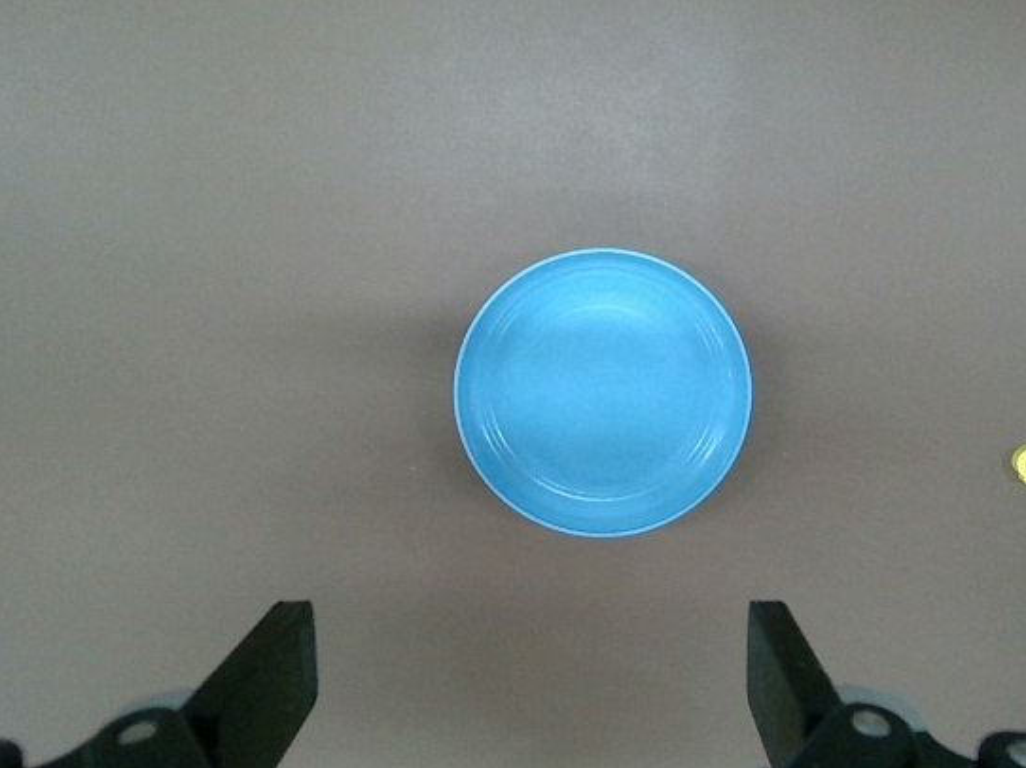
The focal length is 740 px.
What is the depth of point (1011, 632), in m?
0.54
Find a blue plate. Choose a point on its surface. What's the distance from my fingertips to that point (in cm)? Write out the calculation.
Where the fingertips would meet: pixel (533, 616), depth ~ 16.4 cm
Blue plate: pixel (604, 369), depth ~ 50.7 cm
Ahead = object depth - fingertip depth = 50.7 - 16.4 = 34.3 cm
Right of the fingertips ~ 2.8 cm
Down from the fingertips ~ -4.1 cm
Distance = sqrt(ahead**2 + right**2 + down**2) = sqrt(34.3**2 + 2.8**2 + (-4.1)**2) = 34.7 cm
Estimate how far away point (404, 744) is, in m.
0.56
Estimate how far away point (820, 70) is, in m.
0.47
